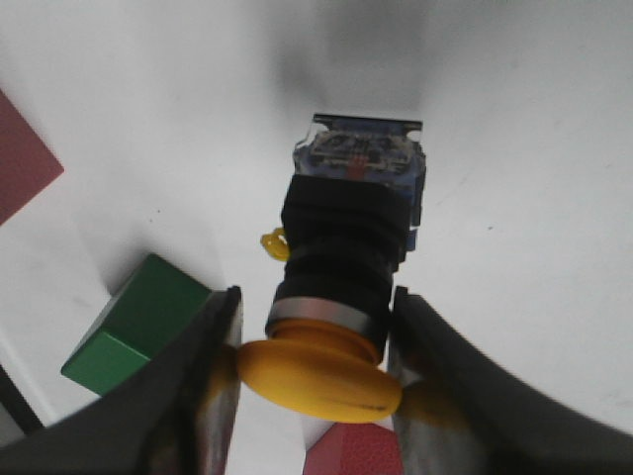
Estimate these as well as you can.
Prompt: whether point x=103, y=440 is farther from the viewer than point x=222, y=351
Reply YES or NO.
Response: NO

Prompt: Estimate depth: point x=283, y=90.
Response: 7.1 in

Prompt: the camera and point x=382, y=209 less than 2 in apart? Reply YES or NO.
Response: NO

